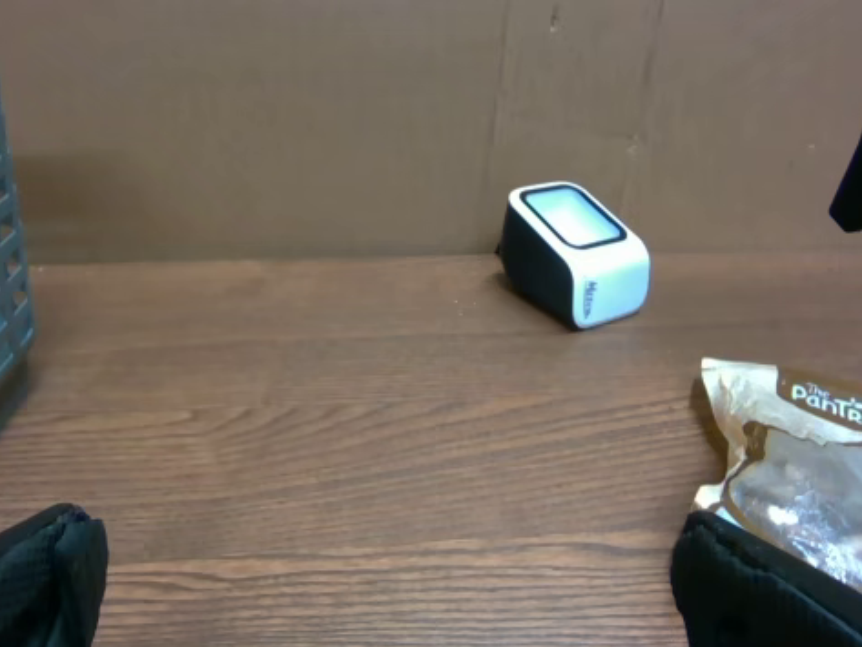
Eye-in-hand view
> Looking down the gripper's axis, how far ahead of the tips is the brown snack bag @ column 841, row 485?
around 0.153 meters
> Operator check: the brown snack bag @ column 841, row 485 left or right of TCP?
right
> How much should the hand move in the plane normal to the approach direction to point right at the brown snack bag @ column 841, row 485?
0.226 meters right, 0.122 meters down
